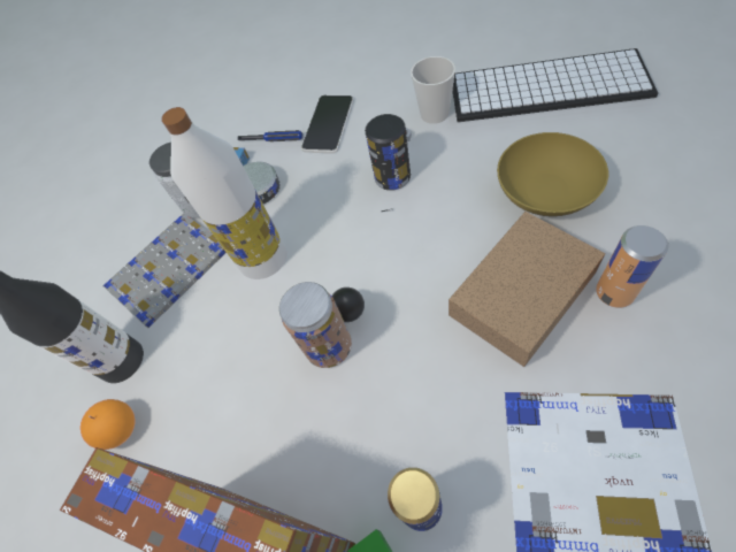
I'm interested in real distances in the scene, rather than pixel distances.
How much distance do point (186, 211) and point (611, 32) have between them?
35.96 inches

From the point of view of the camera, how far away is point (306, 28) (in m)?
1.162

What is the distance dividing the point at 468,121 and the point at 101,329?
0.718 metres

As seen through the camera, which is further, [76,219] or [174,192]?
[76,219]

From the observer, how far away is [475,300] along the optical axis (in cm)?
67.5

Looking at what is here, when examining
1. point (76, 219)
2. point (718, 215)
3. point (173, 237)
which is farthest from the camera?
point (76, 219)

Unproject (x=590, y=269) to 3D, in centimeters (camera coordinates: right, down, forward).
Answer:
(30.8, -0.9, 67.3)

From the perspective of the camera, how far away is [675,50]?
93.9 centimetres

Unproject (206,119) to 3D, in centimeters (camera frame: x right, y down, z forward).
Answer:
(-34.8, -33.8, 104.8)

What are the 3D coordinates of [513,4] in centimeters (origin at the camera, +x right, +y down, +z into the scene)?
(32.5, -60.8, 108.8)

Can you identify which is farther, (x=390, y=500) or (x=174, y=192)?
(x=174, y=192)

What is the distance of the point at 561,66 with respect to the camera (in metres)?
0.943

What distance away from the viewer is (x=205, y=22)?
4.078ft

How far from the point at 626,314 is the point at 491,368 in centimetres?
20.7

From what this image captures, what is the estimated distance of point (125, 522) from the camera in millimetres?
388

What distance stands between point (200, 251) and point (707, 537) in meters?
0.812

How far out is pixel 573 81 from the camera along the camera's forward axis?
91.4 centimetres

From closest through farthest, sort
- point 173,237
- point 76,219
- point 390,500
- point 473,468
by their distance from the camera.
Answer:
point 390,500, point 473,468, point 173,237, point 76,219

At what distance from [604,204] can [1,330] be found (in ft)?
3.414

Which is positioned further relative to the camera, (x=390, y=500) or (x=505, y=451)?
(x=505, y=451)

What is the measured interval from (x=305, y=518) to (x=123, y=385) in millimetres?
355

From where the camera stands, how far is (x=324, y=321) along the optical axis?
60.8 centimetres

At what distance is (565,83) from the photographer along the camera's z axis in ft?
3.000
